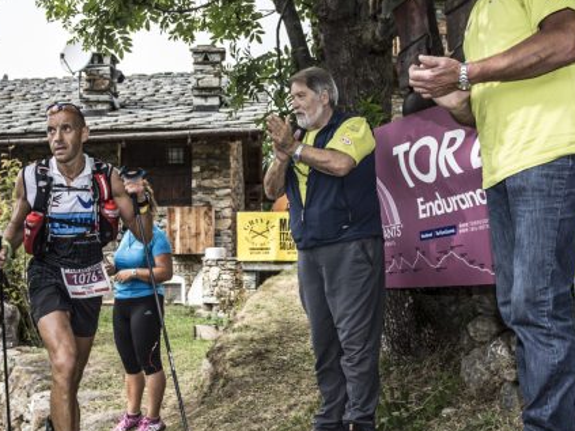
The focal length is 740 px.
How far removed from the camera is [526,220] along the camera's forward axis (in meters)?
2.74

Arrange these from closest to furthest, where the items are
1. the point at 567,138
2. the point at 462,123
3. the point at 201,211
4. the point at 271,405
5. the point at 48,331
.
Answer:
1. the point at 567,138
2. the point at 462,123
3. the point at 48,331
4. the point at 271,405
5. the point at 201,211

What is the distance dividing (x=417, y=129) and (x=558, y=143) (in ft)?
6.38

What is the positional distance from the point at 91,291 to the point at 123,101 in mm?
17190

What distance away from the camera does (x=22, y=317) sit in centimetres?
978

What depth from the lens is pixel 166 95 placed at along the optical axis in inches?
824

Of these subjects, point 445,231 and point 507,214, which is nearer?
point 507,214

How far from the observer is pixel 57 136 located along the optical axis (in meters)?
3.97

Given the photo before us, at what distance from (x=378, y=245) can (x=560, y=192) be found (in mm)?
1451

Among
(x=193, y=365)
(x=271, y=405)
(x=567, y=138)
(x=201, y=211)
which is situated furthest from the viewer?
(x=201, y=211)

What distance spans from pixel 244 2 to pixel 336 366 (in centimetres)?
381

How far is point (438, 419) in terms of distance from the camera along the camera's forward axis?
14.0ft

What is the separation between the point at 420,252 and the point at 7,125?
15936mm

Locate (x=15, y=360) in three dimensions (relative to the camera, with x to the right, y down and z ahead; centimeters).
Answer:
(-326, 175, 871)

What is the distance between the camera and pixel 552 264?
2.70m

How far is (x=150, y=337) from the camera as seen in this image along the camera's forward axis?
234 inches

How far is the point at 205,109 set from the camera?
19.1m

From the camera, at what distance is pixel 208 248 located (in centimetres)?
1678

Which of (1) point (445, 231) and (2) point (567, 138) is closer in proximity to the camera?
(2) point (567, 138)

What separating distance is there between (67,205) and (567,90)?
2.55 metres

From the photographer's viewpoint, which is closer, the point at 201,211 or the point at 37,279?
the point at 37,279

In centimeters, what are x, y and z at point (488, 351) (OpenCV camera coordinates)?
(115, 78, 442)

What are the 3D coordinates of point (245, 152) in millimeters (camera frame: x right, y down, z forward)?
(-1178, -1738, 20625)
